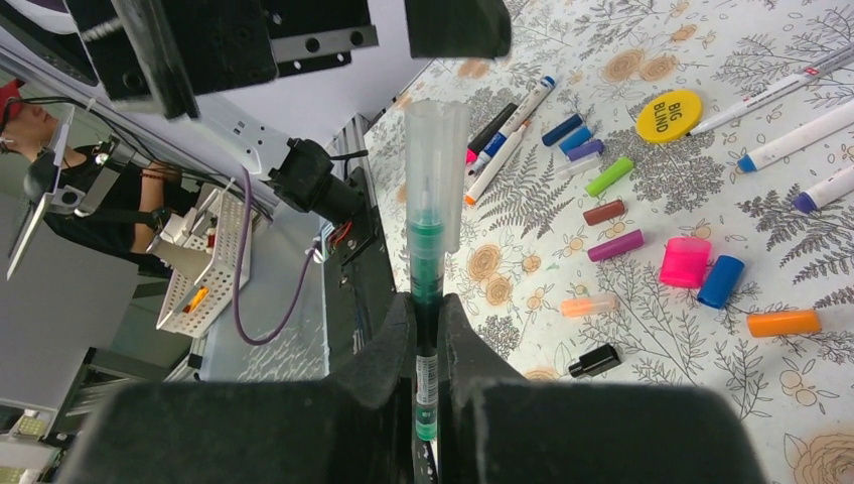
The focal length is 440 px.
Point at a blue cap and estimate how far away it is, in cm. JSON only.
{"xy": [724, 274], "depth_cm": 26.3}
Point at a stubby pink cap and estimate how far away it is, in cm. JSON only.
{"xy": [689, 249], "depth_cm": 28.4}
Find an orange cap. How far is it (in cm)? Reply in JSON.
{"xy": [790, 322], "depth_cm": 23.3}
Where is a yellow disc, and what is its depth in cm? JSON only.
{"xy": [668, 118], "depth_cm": 35.5}
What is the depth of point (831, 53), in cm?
28.9
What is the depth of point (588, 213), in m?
0.36
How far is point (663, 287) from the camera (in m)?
0.30
